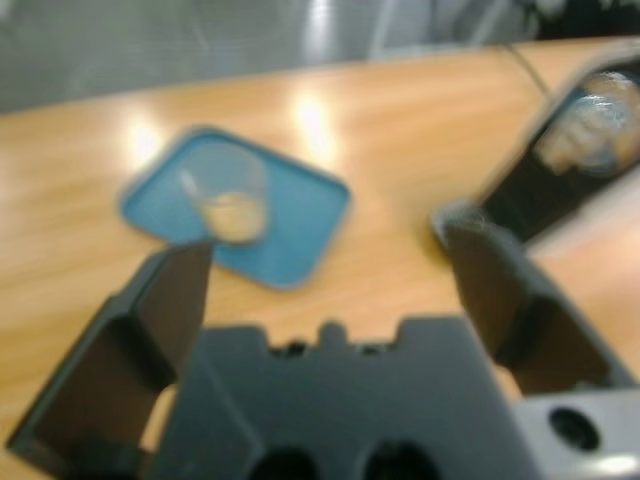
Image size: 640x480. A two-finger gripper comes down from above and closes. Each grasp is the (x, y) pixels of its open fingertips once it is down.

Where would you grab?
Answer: [[204, 236], [272, 195]]

